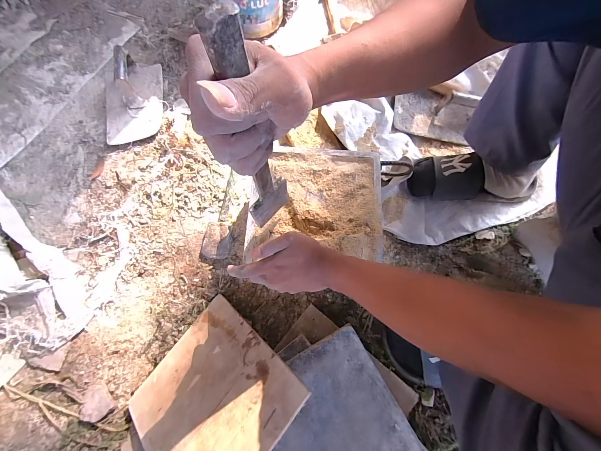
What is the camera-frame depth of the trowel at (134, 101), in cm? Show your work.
Edge pixels: (118, 45), (118, 145)
Real span across the line of sight ≈ 24.0 cm
Span in the image = 145 − 45 = 100 px
Focal length ≈ 260 px
Distance from the camera = focal length × real span / span in the image = 260 × 24.0 / 100 = 62.4 cm
